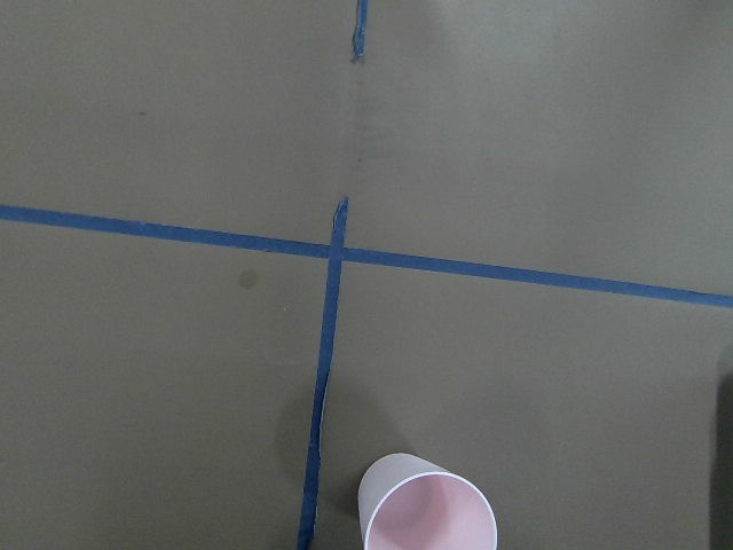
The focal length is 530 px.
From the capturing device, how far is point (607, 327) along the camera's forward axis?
417 mm

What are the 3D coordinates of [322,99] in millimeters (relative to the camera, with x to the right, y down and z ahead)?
(-33, -131, 388)

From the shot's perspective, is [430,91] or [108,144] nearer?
[108,144]

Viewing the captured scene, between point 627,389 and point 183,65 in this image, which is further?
point 627,389

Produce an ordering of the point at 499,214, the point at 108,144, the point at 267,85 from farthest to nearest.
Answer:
the point at 499,214 → the point at 267,85 → the point at 108,144

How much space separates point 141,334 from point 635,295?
371 millimetres

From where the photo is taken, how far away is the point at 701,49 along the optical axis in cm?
45.4

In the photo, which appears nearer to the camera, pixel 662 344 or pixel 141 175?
pixel 141 175

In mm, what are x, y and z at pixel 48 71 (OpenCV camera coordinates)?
(-213, -138, 354)

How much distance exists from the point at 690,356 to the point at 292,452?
1.059ft

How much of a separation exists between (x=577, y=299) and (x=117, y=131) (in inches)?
14.03

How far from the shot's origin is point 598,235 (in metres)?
0.42

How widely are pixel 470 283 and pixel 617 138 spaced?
0.577 feet

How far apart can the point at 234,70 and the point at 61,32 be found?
115 millimetres

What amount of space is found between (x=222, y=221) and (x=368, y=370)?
14.6cm

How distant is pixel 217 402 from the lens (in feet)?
1.18

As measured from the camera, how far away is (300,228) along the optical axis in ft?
1.24

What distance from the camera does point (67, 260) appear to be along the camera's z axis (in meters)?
0.35

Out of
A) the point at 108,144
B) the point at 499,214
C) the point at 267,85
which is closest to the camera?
the point at 108,144

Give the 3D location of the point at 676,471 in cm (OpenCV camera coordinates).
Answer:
(24.4, 15.2, 41.8)

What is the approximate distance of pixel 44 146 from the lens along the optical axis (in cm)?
35.0

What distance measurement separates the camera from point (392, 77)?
40.0 cm

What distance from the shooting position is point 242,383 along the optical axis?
36.3 centimetres
